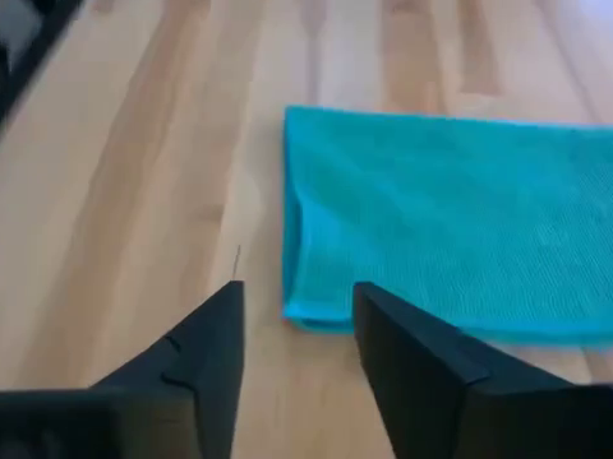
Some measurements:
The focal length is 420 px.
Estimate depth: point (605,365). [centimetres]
I'd say 20.2 centimetres.
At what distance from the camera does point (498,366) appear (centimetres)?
That's 6.7 centimetres.
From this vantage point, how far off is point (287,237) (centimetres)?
About 21.4 centimetres.
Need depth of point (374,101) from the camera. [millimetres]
It's 279 millimetres away.
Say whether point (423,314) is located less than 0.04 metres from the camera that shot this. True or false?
False.
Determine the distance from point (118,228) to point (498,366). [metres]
The distance is about 0.189 metres.
